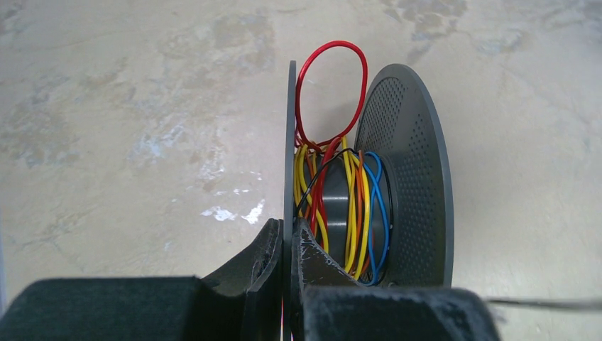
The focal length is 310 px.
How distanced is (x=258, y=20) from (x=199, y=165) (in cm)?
18.5

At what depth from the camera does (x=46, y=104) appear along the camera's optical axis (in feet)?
1.271

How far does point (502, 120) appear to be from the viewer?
310 mm

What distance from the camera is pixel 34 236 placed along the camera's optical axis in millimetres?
370

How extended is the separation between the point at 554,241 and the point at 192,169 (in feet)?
1.256

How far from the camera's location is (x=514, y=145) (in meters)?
0.306

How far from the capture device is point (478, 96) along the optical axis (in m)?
0.316

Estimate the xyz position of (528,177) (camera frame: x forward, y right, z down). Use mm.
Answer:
(302, 223, 4)

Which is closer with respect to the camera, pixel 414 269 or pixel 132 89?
pixel 414 269

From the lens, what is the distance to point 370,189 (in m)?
0.175

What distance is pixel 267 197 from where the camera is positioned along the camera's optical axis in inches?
13.21

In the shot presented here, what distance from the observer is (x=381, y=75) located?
0.192 meters

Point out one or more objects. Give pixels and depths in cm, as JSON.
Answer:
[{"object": "spool", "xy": [412, 178], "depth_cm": 15.4}, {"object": "mid counter", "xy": [107, 142], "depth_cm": 37.0}]

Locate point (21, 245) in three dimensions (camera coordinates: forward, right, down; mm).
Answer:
(371, -349, 89)

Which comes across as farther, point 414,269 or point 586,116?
point 586,116

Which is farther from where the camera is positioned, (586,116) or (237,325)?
(586,116)

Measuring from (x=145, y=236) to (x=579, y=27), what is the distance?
51.7cm

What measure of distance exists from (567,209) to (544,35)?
0.180m
